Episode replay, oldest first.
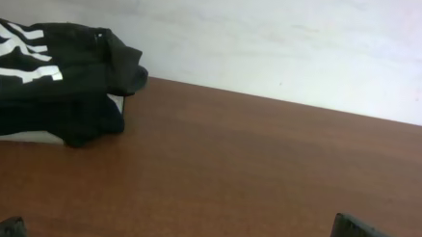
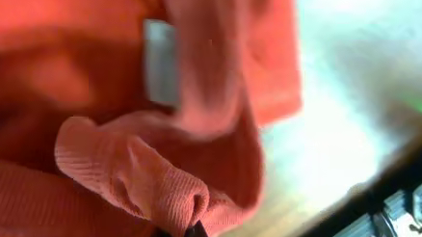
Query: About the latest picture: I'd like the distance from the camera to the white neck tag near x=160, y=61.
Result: Depth: 15.3 centimeters.
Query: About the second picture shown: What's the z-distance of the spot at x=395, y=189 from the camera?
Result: That's 37.5 centimeters.
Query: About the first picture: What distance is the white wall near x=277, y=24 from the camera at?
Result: About 57.4 centimeters.
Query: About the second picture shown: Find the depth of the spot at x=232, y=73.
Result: 14.6 centimeters from the camera.
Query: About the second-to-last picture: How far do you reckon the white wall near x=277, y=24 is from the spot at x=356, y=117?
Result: The distance is about 24.3 centimeters.
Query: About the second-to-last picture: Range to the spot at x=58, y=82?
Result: It's 35.4 centimeters away.
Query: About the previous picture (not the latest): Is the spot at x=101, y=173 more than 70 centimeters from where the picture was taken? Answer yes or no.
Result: no
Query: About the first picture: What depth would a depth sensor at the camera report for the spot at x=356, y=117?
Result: It's 64.1 centimeters away.
